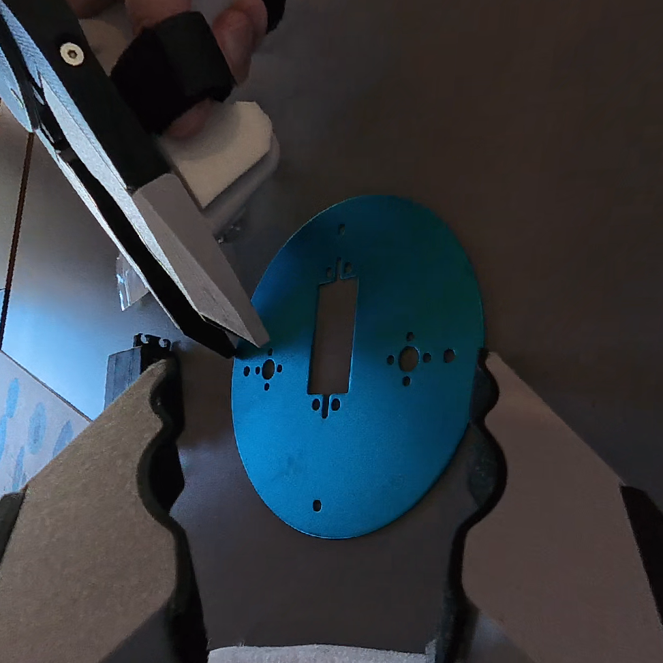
- the dark grey table at (595, 108) depth: 148 millimeters
- farther one between the surface at (522, 526) and the surface at (45, 16): the surface at (45, 16)
- farther from viewpoint the surface at (403, 616) vs the surface at (23, 636): the surface at (403, 616)
- depth excess of the surface at (279, 94) over the surface at (175, 168): 67 millimeters
- the surface at (182, 217) camera depth: 179 millimeters
- range the surface at (45, 16) to the dark grey table at (595, 108): 145 millimeters
